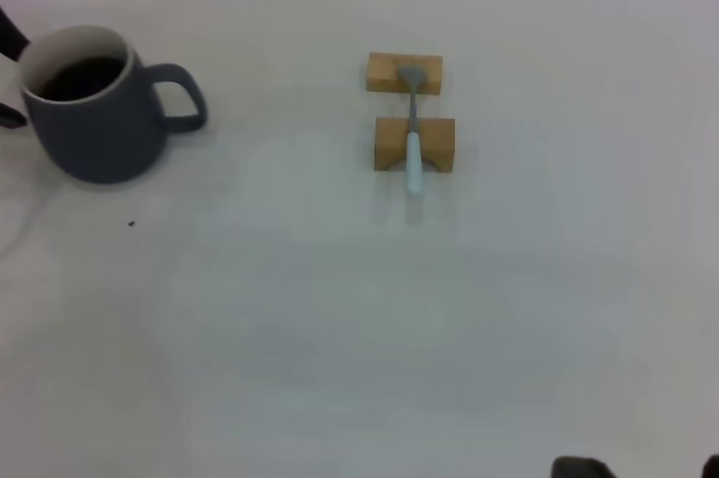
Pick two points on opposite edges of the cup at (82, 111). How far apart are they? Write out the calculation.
Actual size: about 9.2 cm
Edges: (41, 143), (142, 65)
Size in the image = sqrt((142 - 41)^2 + (143 - 65)^2) = 128 px
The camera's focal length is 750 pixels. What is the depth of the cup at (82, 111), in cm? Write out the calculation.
Depth = focal length * actual size / size in the image = 750 * 9.2 / 128 = 53.9 cm
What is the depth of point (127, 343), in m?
0.505
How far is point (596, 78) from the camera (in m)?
0.632
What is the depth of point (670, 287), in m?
0.532
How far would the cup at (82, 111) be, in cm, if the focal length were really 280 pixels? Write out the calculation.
Depth = focal length * actual size / size in the image = 280 * 9.2 / 128 = 20.1 cm
